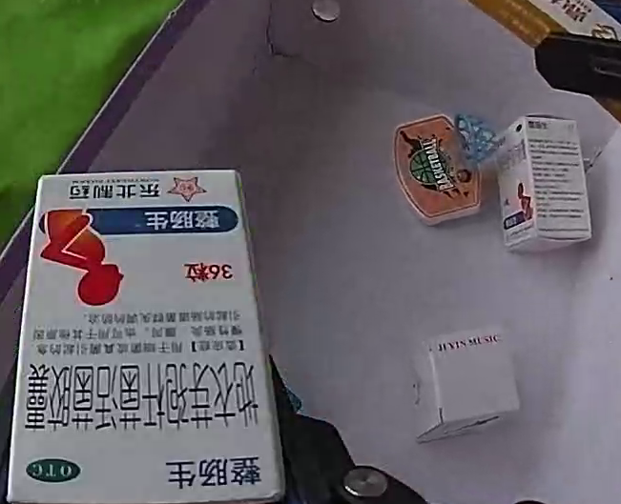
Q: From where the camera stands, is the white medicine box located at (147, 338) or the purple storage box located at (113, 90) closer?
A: the white medicine box
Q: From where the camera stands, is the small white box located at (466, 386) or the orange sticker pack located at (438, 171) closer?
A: the small white box
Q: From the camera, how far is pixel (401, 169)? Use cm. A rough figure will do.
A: about 34 centimeters
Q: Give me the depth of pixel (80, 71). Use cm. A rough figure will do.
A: about 22 centimeters
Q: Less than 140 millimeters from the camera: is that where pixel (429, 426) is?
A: no
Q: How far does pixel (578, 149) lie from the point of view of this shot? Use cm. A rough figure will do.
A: about 31 centimeters
